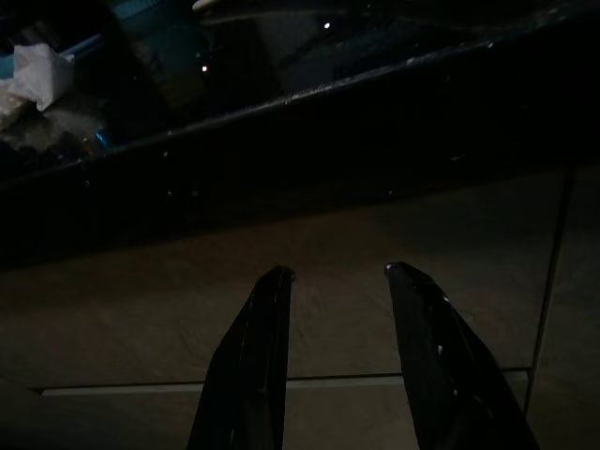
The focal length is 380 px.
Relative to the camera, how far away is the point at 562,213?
0.168 metres

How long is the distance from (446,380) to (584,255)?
0.535 ft

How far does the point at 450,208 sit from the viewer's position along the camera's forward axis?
0.171 metres

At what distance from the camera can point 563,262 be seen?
0.623 ft

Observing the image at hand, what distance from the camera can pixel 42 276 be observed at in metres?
0.251

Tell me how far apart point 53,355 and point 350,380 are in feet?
0.875

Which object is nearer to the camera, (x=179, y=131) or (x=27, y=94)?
(x=179, y=131)

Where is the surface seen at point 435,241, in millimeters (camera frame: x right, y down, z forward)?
(64, 8, 187)

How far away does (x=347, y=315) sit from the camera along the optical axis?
24.4 centimetres

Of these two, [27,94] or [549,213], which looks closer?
[549,213]

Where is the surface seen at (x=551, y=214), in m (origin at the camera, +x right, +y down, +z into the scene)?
(0.109, -0.005, 0.168)

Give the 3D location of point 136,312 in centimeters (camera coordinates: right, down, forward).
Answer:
(-12.2, 6.4, 27.4)

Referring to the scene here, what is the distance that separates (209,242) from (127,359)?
19.6 cm

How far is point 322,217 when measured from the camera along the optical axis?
18.5 cm

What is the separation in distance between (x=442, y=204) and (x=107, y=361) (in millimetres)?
323

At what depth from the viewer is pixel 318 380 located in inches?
12.37

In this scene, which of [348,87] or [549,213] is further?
[549,213]

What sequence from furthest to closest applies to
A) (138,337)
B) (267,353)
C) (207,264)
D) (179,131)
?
(138,337)
(207,264)
(179,131)
(267,353)

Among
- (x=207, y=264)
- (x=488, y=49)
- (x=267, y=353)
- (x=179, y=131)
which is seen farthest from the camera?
(x=207, y=264)

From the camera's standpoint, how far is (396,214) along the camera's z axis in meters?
0.177

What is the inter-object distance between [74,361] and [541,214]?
1.272 feet

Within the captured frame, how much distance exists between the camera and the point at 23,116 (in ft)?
0.882

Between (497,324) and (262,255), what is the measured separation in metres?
0.150
